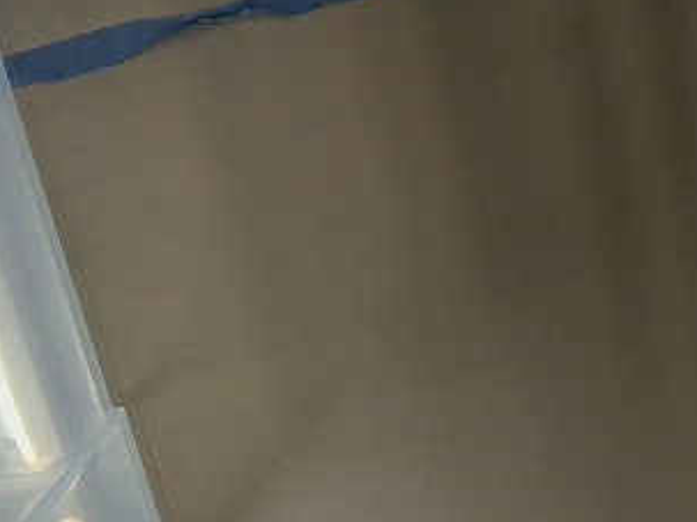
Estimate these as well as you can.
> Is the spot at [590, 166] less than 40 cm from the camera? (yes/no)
yes
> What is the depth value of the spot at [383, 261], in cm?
About 30.2 cm from the camera.
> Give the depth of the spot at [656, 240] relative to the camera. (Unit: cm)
Approximately 29.0 cm.
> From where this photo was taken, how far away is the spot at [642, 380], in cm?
The camera is 30.1 cm from the spot at [642, 380].
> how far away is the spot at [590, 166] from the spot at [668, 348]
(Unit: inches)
Somewhere around 2.3 in.
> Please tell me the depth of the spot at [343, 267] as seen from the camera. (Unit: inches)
Close to 12.0 in.
